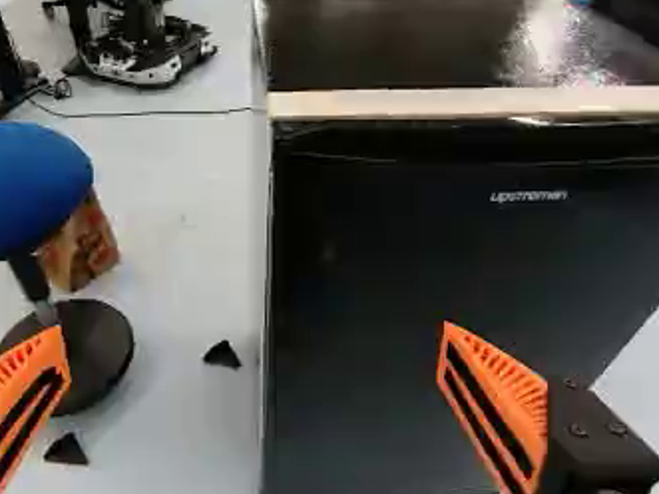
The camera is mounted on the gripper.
### Is the point at <186, 439> less than 39 centimetres out from the lens?
No.

### Please tell me the depth of the point at <202, 172> as seen from the camera. I need it in centimeters. A rough figure will do. Spell it out.
One hundred sixty-nine centimetres.

### I'm trying to tell which is farther from the camera, the point at <128, 140> or the fridge at <488, 236>.
The point at <128, 140>.

### Find the distance between the point at <44, 349> and the camera. I need it in centimeters. A rough figure will do. Spell it out.
Fifteen centimetres.

### Where along the depth axis is the point at <204, 16>, counting from the camera in centimeters? A rough figure will do. Spell it out.
Two hundred ninety-nine centimetres.

